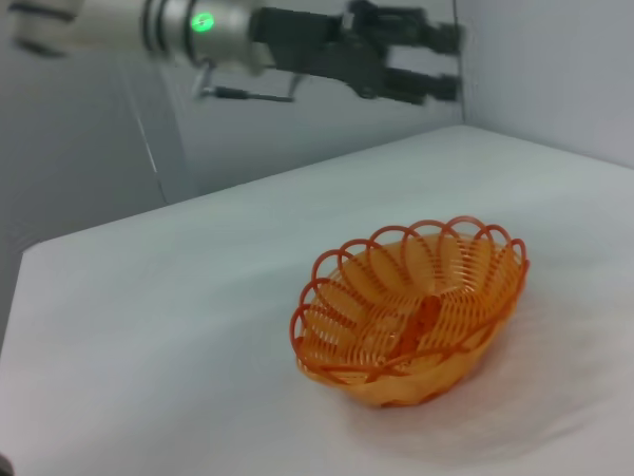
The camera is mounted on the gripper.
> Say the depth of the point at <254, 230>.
0.67 metres
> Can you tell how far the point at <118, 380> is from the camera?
0.44 metres
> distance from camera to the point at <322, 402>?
0.37 metres
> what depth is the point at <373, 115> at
0.90 metres
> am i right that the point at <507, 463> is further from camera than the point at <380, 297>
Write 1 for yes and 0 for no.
0
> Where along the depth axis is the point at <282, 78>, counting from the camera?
0.84 metres
